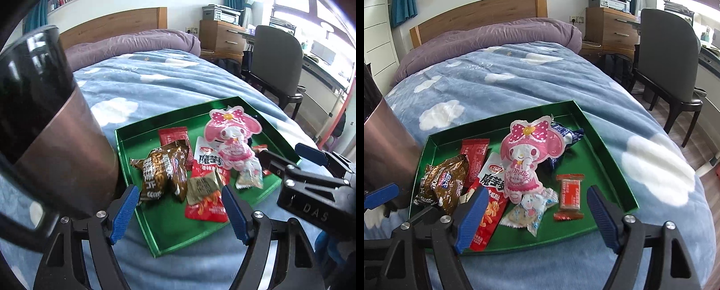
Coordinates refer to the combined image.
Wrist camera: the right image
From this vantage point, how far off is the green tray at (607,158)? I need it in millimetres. Somewhere near 200 millimetres.
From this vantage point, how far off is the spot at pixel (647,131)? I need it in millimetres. Somewhere near 256 millimetres.
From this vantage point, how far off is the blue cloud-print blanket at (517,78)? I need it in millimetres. Somewhere near 421 millimetres.
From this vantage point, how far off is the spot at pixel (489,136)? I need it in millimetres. Somewhere near 276 millimetres.
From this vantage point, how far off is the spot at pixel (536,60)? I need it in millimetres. Somewhere near 558 millimetres.
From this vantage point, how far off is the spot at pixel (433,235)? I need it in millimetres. Somewhere near 55 millimetres.
